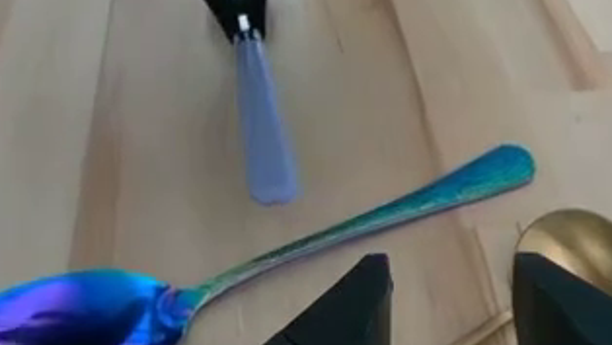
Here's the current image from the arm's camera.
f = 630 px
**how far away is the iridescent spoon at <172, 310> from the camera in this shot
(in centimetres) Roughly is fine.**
21

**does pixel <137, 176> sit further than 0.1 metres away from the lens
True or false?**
True

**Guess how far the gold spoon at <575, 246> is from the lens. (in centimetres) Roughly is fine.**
20

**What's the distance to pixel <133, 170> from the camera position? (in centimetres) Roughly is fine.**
26

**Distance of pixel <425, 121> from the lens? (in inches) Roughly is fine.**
11

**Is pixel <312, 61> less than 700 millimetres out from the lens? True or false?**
True

